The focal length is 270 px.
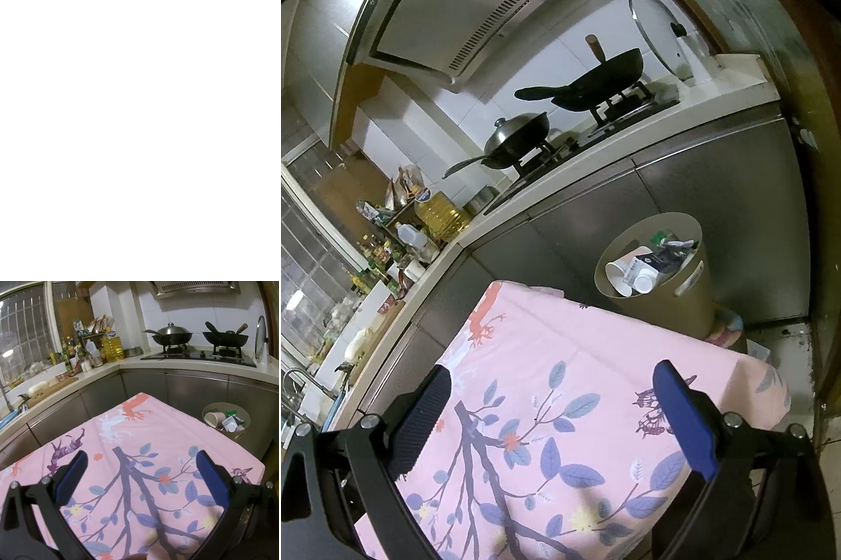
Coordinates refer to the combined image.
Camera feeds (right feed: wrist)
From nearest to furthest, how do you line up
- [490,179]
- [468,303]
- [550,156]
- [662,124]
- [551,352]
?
[551,352] → [662,124] → [550,156] → [468,303] → [490,179]

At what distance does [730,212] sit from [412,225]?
1361mm

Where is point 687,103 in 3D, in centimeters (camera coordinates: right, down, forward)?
(25.2, -35.1, 39.4)

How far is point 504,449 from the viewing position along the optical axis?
28.9 cm

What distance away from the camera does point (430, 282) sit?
0.901 metres

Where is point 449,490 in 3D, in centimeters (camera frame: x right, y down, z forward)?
(-16.5, 31.3, 27.5)

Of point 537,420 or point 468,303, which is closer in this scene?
point 537,420

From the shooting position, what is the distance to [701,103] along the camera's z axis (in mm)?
356

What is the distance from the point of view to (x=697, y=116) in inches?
14.89

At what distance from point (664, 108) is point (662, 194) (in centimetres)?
20.3

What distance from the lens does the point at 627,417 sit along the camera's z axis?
0.769 feet

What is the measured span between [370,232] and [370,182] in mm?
358

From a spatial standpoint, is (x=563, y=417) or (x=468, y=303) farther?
(x=468, y=303)

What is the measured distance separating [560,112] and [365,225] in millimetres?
1225

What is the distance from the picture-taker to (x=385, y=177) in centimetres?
132.5

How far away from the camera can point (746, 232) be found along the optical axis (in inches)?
20.26

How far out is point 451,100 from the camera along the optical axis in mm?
1054
